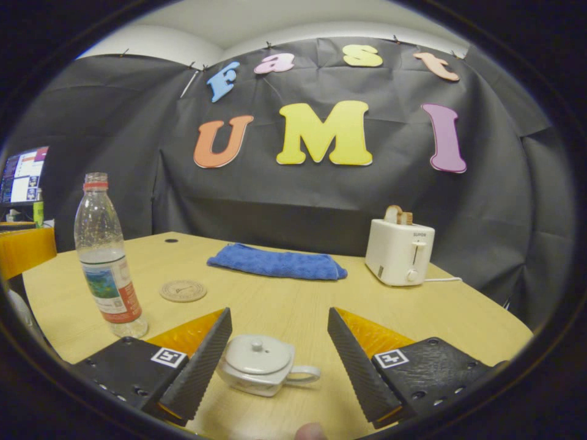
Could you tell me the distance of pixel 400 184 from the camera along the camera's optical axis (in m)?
0.626

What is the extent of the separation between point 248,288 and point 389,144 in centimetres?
69.2

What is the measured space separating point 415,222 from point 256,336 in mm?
687

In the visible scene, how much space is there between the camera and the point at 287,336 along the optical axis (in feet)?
0.726

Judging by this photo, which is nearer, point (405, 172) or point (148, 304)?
point (148, 304)

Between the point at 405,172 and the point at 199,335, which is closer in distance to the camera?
the point at 199,335

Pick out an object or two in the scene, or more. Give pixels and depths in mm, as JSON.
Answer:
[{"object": "white toaster", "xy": [399, 252], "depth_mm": 416}, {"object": "folded blue towel", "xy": [276, 261], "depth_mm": 503}, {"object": "small white teapot", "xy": [264, 365], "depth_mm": 97}, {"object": "round coaster", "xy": [183, 291], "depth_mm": 305}, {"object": "wooden table", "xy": [287, 317], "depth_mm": 273}]

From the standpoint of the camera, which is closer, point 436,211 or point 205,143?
point 436,211

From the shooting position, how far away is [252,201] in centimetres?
84.6

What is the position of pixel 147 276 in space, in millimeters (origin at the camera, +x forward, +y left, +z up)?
(340, 323, -134)

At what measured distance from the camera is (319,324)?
0.260 meters

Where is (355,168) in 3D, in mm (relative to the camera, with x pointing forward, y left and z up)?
(687, -226, 213)

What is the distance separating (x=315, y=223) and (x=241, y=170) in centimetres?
43.4

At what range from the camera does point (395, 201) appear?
0.641 m

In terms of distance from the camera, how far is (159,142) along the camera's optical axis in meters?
1.074

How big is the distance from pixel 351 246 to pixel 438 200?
1.271ft

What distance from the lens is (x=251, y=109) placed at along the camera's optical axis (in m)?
0.885

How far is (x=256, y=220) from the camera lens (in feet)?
2.795
